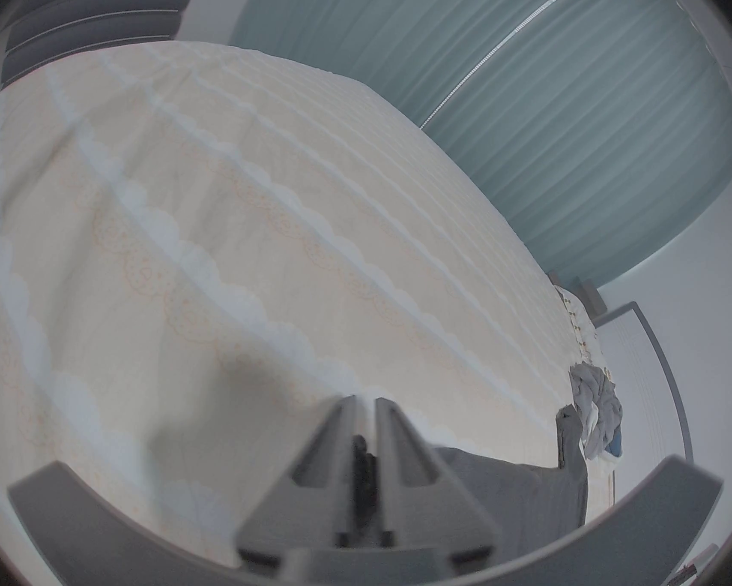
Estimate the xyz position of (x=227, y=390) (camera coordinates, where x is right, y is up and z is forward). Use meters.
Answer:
(-0.055, -0.039, 0.076)

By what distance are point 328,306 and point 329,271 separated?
0.024 meters

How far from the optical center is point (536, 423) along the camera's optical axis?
21.5cm

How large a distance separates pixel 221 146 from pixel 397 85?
135.5cm

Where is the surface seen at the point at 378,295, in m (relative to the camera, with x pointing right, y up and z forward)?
(0.009, -0.002, 0.153)

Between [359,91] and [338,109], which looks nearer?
[338,109]

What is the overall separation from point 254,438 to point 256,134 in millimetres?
222

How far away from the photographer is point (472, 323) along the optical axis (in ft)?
0.707

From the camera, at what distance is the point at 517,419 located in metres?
0.190

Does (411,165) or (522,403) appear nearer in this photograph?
(522,403)

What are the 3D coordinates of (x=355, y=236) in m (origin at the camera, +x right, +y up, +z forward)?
(-0.008, 0.044, 0.168)

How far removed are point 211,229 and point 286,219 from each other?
0.157ft

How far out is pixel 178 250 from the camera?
0.279 feet

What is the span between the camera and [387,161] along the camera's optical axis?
30.3 centimetres

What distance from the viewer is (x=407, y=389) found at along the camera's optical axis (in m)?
0.130

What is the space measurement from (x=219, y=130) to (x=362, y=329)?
0.636 ft

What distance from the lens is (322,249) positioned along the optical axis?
0.465ft

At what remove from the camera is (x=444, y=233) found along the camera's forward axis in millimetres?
286

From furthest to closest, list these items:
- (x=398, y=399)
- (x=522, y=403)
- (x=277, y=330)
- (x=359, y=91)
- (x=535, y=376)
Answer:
(x=359, y=91)
(x=535, y=376)
(x=522, y=403)
(x=398, y=399)
(x=277, y=330)

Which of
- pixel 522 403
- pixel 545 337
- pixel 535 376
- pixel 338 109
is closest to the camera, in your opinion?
pixel 522 403

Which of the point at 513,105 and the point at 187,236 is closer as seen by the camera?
the point at 187,236

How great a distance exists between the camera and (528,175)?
101.7cm

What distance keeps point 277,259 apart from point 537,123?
1508 mm
